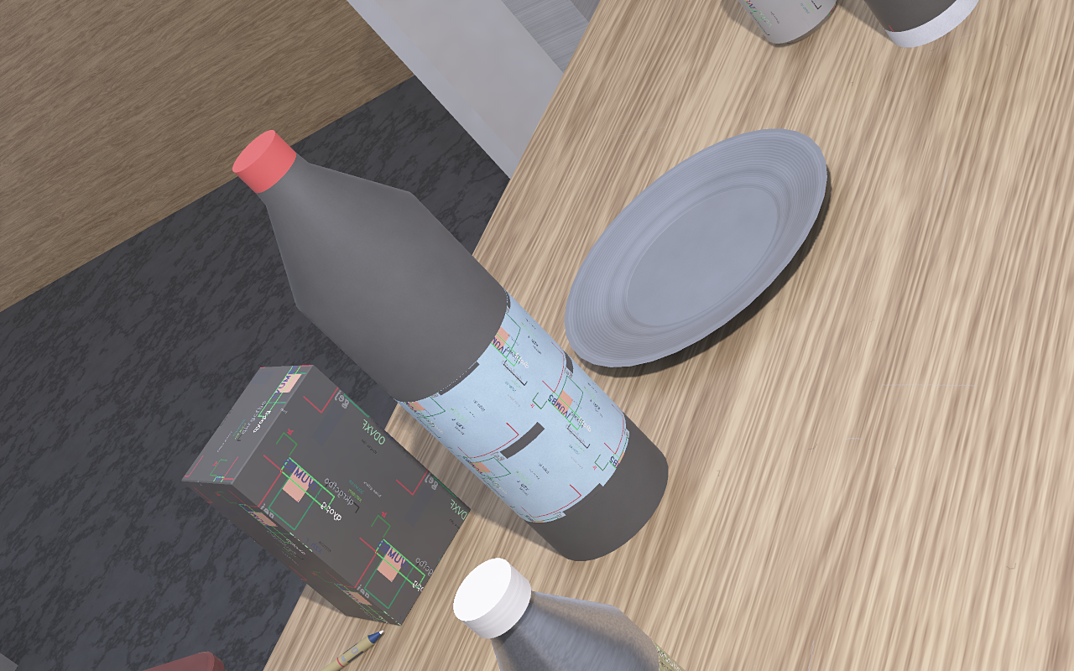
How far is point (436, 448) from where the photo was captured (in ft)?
3.762

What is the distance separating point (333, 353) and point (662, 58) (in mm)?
2328

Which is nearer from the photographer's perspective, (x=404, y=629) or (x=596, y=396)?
(x=596, y=396)

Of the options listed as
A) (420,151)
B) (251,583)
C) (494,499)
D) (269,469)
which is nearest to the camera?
(269,469)

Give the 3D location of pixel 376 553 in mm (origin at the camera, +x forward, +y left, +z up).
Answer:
(1012, 103, -140)

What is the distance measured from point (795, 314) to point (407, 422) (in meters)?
0.354

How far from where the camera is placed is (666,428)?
3.212 feet

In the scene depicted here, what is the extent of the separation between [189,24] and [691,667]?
157.68 inches

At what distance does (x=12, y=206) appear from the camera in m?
5.252

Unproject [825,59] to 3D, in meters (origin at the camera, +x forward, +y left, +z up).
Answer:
(1.158, -0.211, 0.202)

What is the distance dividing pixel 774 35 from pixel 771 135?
5.31 inches

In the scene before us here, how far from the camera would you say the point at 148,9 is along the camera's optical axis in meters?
4.524

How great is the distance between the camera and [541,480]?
2.945 feet

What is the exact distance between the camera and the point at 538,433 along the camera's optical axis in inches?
34.77

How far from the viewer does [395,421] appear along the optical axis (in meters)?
1.215

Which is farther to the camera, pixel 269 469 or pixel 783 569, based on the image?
pixel 269 469

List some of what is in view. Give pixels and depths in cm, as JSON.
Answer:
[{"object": "bottle", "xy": [457, 351], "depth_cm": 85.0}, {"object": "box", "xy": [328, 493], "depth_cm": 99.2}]

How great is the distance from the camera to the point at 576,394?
0.898m
